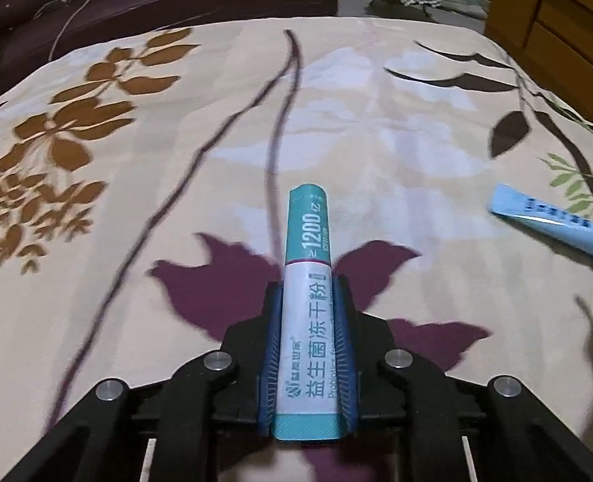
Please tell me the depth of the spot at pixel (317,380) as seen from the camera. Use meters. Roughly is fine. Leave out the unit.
0.09

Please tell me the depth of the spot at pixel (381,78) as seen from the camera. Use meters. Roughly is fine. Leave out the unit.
0.24

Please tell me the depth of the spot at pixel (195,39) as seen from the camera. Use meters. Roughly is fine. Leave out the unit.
0.30

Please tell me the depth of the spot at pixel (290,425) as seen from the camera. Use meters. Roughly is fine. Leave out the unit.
0.08

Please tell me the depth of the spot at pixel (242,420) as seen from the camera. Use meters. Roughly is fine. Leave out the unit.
0.07

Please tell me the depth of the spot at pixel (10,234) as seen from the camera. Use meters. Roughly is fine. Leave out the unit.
0.15

